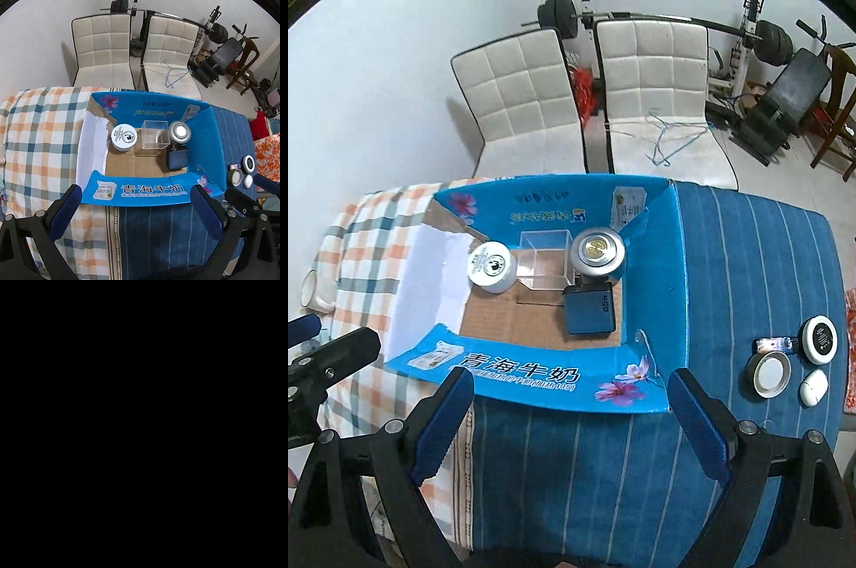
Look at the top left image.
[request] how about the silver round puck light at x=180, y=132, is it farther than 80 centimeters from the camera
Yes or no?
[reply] No.
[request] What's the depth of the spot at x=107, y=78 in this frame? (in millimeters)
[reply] 842 millimeters.
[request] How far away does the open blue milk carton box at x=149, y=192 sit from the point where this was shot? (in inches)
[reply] 11.1 inches.
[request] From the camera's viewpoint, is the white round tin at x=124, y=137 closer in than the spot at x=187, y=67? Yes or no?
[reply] Yes.
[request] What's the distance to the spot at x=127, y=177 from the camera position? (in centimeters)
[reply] 34.4 centimeters.
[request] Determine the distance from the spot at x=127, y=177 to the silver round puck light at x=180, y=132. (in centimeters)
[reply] 18.7 centimeters.
